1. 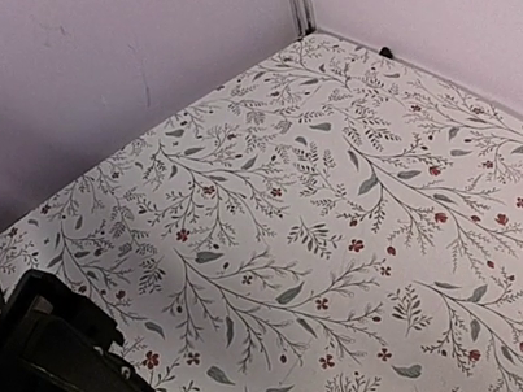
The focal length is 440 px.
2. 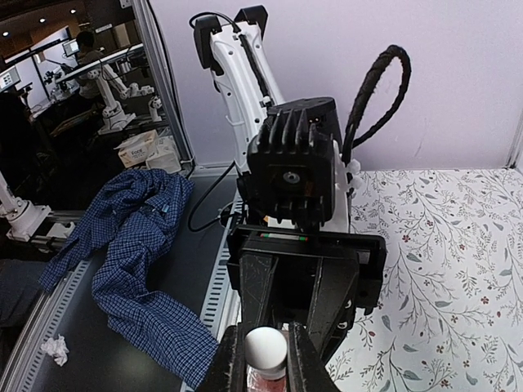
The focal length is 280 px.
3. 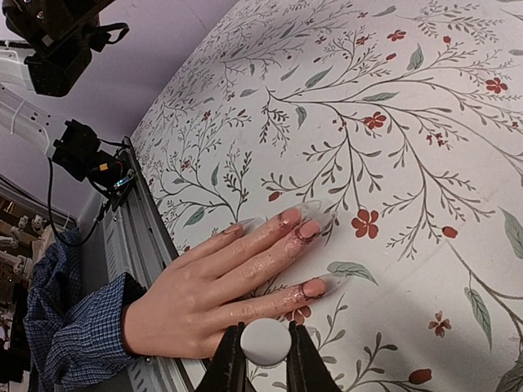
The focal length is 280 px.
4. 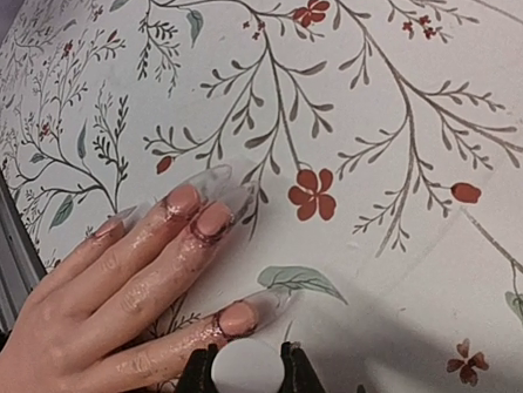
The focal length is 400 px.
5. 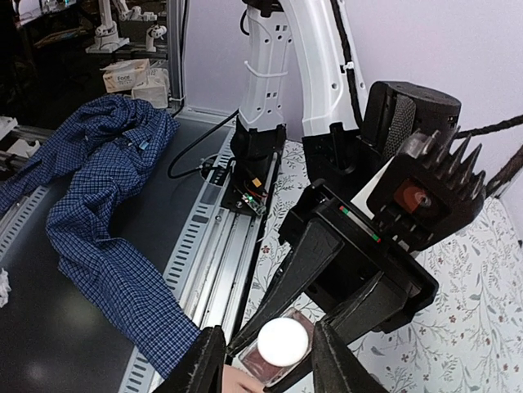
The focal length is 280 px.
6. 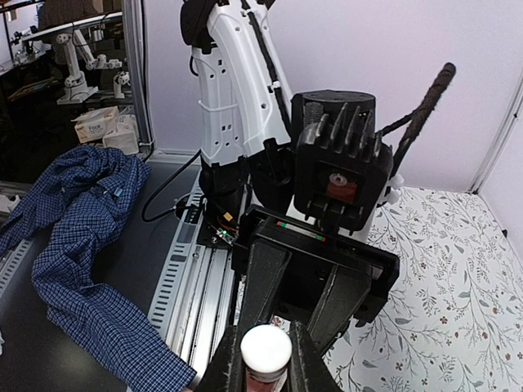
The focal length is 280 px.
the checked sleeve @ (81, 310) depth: 33 centimetres
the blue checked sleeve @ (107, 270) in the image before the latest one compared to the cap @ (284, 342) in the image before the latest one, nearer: the cap
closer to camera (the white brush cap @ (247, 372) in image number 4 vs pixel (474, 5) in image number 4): the white brush cap @ (247, 372) in image number 4
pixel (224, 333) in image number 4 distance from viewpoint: 12 centimetres
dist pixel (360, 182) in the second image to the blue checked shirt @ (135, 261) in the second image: 55 centimetres
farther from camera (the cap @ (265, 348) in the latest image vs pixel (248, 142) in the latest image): pixel (248, 142) in the latest image
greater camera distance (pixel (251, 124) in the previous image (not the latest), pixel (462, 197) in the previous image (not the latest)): pixel (251, 124) in the previous image (not the latest)
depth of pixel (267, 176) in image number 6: 27 centimetres
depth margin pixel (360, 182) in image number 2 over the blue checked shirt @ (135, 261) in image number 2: 21 centimetres
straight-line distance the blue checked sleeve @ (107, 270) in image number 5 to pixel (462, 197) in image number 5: 40 centimetres
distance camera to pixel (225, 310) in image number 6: 42 centimetres
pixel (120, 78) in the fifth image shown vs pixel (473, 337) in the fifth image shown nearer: pixel (473, 337) in the fifth image shown
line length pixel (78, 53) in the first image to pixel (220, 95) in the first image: 24 centimetres
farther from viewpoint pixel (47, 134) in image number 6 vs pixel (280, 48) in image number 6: pixel (47, 134) in image number 6
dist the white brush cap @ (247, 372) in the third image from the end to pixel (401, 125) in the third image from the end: 8 centimetres
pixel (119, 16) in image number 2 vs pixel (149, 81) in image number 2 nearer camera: pixel (119, 16) in image number 2
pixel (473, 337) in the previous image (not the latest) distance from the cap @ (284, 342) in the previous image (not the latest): 53 centimetres
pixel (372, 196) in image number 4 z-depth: 12 centimetres
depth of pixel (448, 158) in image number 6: 70 centimetres
